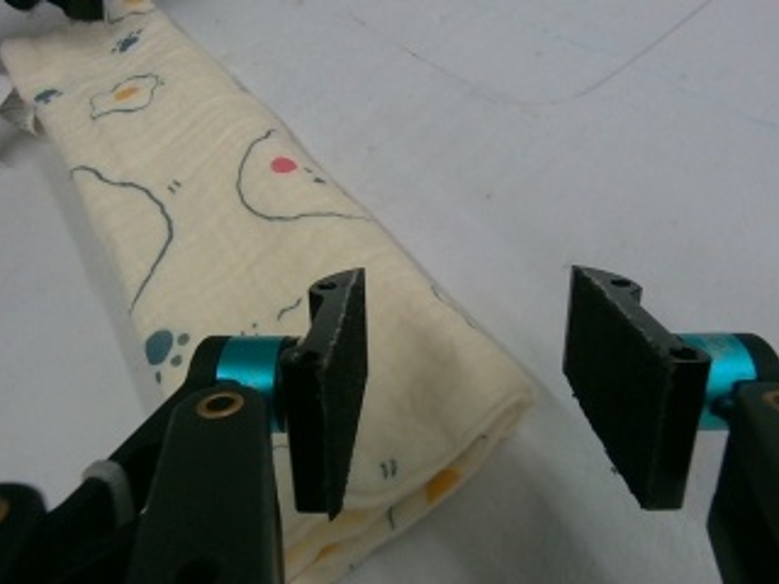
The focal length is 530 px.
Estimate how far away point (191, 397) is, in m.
0.068
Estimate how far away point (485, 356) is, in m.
0.101
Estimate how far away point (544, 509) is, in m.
0.111
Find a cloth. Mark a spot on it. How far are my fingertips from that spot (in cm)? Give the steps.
Where the fingertips would meet: pixel (455, 322), depth ≈ 11.2 cm
Cloth: pixel (225, 222), depth ≈ 17.1 cm
Forward = object depth − fingertip depth = 17.1 − 11.2 = 5.9 cm
Right of the fingertips ≈ -7.0 cm
Down from the fingertips ≈ -2.9 cm
Straight-line distance = √(forward² + right² + down²) = √(5.9² + (-7.0)² + (-2.9)²) = 9.6 cm
